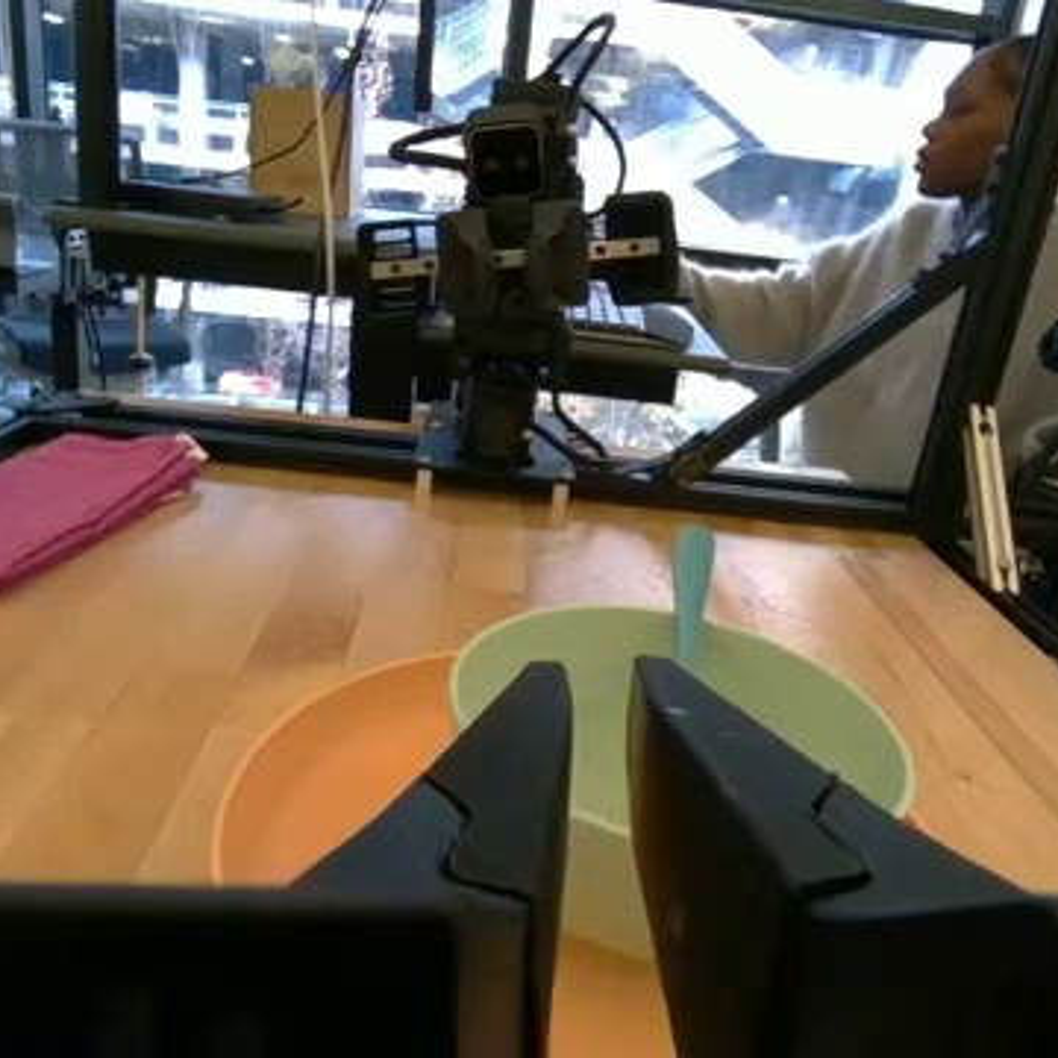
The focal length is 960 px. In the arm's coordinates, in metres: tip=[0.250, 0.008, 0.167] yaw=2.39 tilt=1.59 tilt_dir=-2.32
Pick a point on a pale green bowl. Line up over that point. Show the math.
Pale green bowl: at (809, 706)
Spot straight below the gripper: below the picture
Gap right in the picture ≈ 0.110 m
Gap up in the picture ≈ 0.211 m
Picture right, in the arm's axes = (cos(yaw), sin(yaw)) = (cos(2.39), sin(2.39)) = (-0.731, 0.683)
Picture up, in the arm's axes = (-sin(yaw), cos(yaw)) = (-0.683, -0.731)
Move = gap right · picture right + gap up · picture up = 0.110 · (-0.731, 0.683) + 0.211 · (-0.683, -0.731) = (-0.225, -0.079) m
Target = tip + move = (0.250, 0.008) + (-0.225, -0.079) = (0.025, -0.071) m
Distance to move = √((-0.225)² + (-0.079)²) = 0.238 m
Lined up before the move (within 0.02 m)? 0.238 ≥ 0.02, so no
